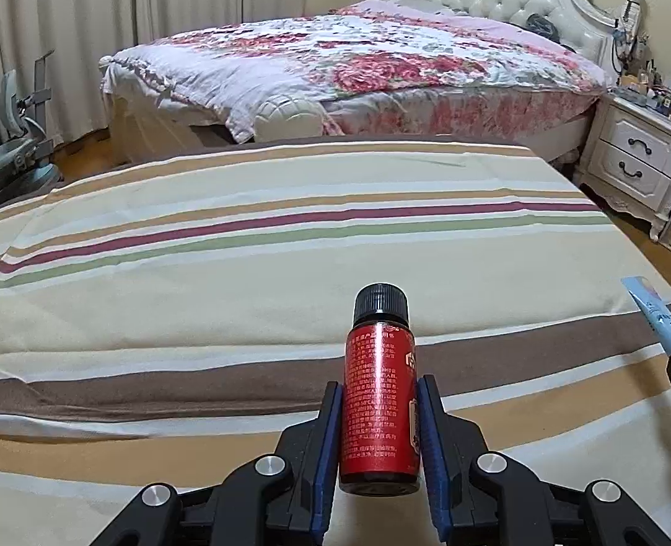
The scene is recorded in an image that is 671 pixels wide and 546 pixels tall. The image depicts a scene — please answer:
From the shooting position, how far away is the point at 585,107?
48.52 inches

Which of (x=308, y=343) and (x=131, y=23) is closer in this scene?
(x=308, y=343)

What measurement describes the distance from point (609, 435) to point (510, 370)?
0.06m

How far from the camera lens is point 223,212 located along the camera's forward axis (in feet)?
0.90

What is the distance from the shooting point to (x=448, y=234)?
249 mm

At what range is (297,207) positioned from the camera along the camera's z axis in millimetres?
276

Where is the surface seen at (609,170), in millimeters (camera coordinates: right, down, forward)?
(1263, -510, 1400)

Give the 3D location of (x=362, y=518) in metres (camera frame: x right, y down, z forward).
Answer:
(0.008, 0.091, 0.121)

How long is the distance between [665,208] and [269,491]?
1.95m

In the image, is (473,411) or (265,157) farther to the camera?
(265,157)

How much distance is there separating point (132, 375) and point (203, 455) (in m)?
0.06

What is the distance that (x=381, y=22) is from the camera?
5.776ft

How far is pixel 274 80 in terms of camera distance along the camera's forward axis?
52.7 cm

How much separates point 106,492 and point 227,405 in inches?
2.85

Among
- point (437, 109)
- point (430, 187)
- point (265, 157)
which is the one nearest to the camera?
point (430, 187)

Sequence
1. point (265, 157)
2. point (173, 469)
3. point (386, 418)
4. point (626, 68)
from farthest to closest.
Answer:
point (626, 68) → point (265, 157) → point (173, 469) → point (386, 418)

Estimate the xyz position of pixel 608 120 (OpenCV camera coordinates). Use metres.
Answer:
(1.214, -0.733, 1.301)

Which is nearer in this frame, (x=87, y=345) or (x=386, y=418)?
(x=386, y=418)

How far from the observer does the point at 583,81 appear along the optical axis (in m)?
1.10

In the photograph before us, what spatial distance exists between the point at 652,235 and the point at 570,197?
1.66 meters

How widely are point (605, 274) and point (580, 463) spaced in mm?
150

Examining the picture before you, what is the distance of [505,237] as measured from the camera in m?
0.25

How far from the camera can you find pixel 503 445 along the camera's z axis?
0.457ft
